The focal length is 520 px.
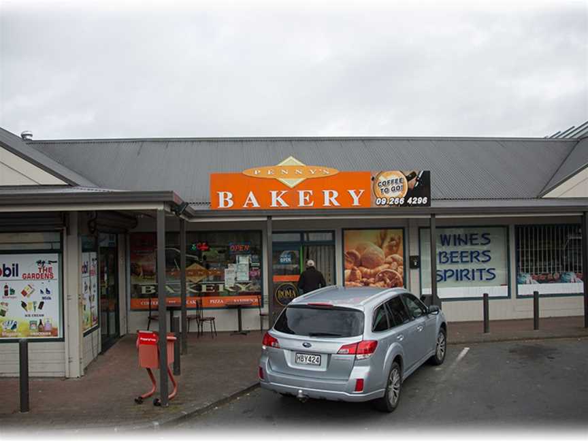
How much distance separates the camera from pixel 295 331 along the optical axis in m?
6.77

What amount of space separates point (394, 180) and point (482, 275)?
433 centimetres

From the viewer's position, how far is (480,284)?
13.8m

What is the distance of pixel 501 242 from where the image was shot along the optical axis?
13891 millimetres

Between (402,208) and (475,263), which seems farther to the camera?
(475,263)

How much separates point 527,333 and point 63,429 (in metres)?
9.61

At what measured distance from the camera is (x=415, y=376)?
845 cm

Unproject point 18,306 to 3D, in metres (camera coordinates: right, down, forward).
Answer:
(-4.64, 1.45, 8.74)

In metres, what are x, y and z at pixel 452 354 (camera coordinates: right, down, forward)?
(3.05, 2.57, 9.98)

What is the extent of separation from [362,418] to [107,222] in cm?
663

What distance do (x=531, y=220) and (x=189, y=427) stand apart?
10976 millimetres

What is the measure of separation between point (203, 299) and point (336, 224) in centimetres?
384

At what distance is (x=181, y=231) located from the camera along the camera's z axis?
1040 centimetres

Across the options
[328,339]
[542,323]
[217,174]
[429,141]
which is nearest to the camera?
[328,339]

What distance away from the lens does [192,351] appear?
416 inches

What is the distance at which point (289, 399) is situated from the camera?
290 inches

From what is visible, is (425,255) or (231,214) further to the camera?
(425,255)

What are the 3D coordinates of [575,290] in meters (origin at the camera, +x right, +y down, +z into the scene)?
(7.57, 1.88, 13.99)

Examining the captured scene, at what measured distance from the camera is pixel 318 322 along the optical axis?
22.1 feet

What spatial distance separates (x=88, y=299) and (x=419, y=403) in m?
6.03

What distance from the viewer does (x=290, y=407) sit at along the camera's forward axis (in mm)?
7047

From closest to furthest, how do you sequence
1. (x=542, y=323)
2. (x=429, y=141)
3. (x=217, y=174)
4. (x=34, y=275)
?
(x=34, y=275) < (x=217, y=174) < (x=542, y=323) < (x=429, y=141)

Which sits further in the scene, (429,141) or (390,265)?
(429,141)
